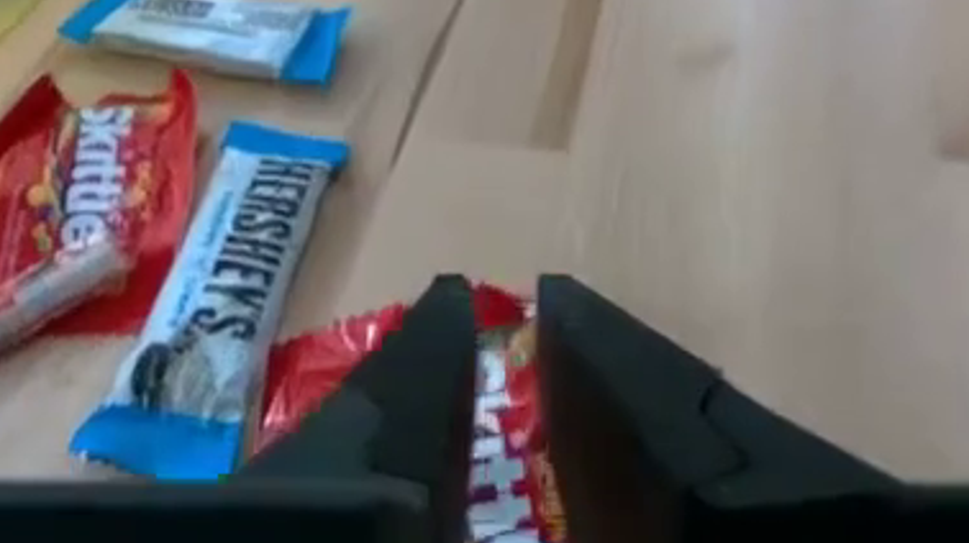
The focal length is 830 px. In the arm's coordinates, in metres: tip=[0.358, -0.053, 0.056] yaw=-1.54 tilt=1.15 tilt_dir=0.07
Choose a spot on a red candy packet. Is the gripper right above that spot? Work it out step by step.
Red candy packet: pixel (73, 172)
Going straight down, the gripper lands at: (510, 482)
Gap right in the image ≈ -0.107 m
Gap up in the image ≈ 0.087 m
Image right, in the arm's axes = (cos(yaw), sin(yaw)) = (cos(-1.54), sin(-1.54)) = (0.031, -1.000)
Image up, in the arm's axes = (-sin(yaw), cos(yaw)) = (1.000, 0.031)
Move = gap right · image right + gap up · image up = -0.107 · (0.031, -1.000) + 0.087 · (1.000, 0.031) = (0.084, 0.110) m
New position = tip + move = (0.358, -0.053) + (0.084, 0.110) = (0.442, 0.057) m
Distance to move = √(0.084² + 0.110²) = 0.138 m
Lined up (within 0.02 m)? 0.138 ≥ 0.02, so no
